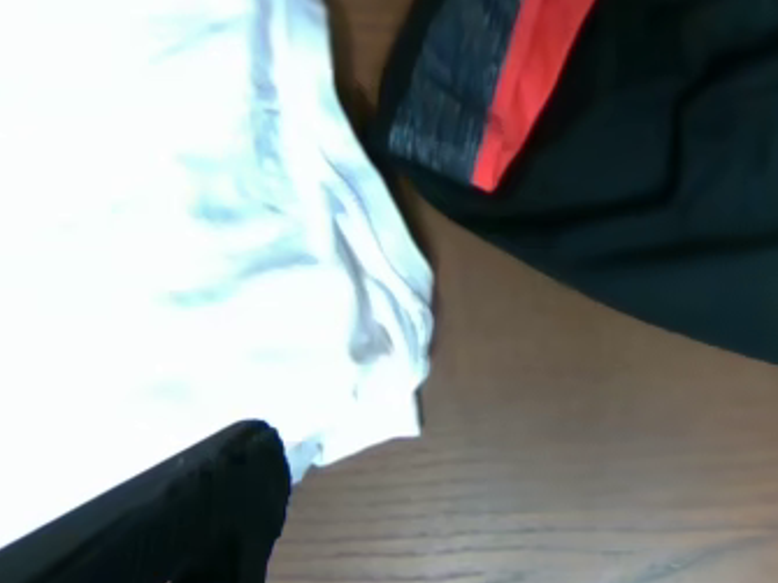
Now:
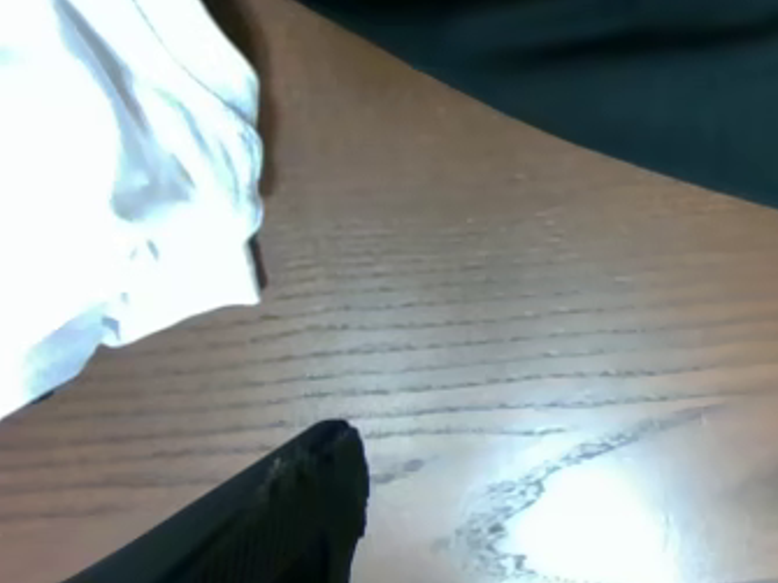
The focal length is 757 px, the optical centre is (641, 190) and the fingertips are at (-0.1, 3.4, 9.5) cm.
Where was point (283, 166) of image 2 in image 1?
[442, 339]
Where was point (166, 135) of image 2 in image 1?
[378, 311]
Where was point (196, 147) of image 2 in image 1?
[395, 319]
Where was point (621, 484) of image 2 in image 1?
out of view
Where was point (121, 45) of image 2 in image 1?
[362, 254]
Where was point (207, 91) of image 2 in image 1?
[405, 283]
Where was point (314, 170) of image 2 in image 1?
[462, 342]
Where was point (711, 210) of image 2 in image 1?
[748, 374]
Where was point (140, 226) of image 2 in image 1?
[361, 368]
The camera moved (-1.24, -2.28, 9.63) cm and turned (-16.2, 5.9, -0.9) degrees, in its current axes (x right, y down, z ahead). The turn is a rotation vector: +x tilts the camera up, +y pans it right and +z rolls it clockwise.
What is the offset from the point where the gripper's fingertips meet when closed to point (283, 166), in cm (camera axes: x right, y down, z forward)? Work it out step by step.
In image 1: (442, 339)
Lens distortion: small
Without the rotation = (442, 339) rotated by (16.2, -5.9, 0.9) degrees = (359, 120)
Disparity in x = 359 - 283 = 76 px
Pixels from centre = 359 - 641 = -282 px
Depth = (focal length * move right - pixels from centre * move ahead) / disparity = (757 * (-1.24) - (-282) * 9.63) / 76 = (-938.68 - (-2715.66)) / 76 = 1776.98 / 76 = 23.4 cm
Right of the camera = (x - centre x) * depth / focal length = (283 - 641) * 23.4 / 757 = -11.1 cm
Down from the camera = (y - centre y) * depth / focal length = (166 - 190) * 23.4 / 757 = -0.7 cm
Offset = (right, down, depth) - fingertips = (-11.1, -0.7, 23.4) - (-0.1, 3.4, 9.5) = (-11.0, -4.1, 13.9) cm
Between the fingers? no
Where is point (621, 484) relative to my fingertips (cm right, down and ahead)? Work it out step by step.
In image 1: out of view, so can't triangulate
Depth by eye ≈ 27.1 cm
Right of the camera = (x - centre x) * depth / focal length = (621 - 641) * 27.1 / 757 = -0.7 cm
Down from the camera = (y - centre y) * depth / focal length = (484 - 190) * 27.1 / 757 = 10.5 cm
Offset = (right, down, depth) - fingertips = (-0.7, 10.5, 27.1) - (-0.1, 3.4, 9.5) = (-0.6, 7.1, 17.6) cm
Between the fingers? no
